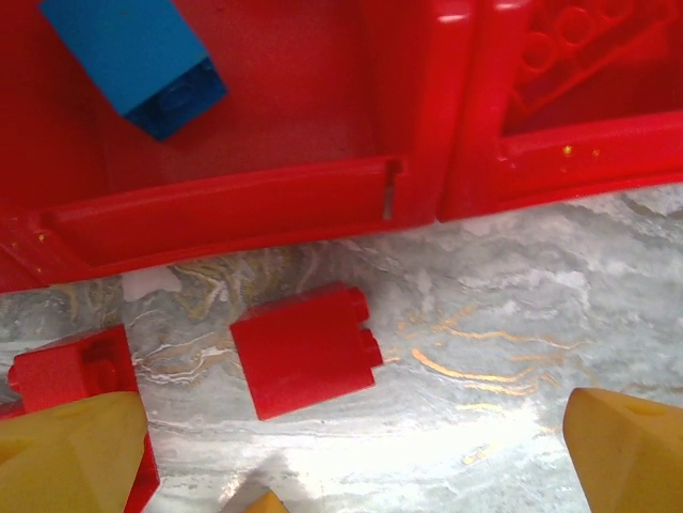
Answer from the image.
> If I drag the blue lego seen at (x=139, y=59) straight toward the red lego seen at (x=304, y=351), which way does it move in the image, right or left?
right
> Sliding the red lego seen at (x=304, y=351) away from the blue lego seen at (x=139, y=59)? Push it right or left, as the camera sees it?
right
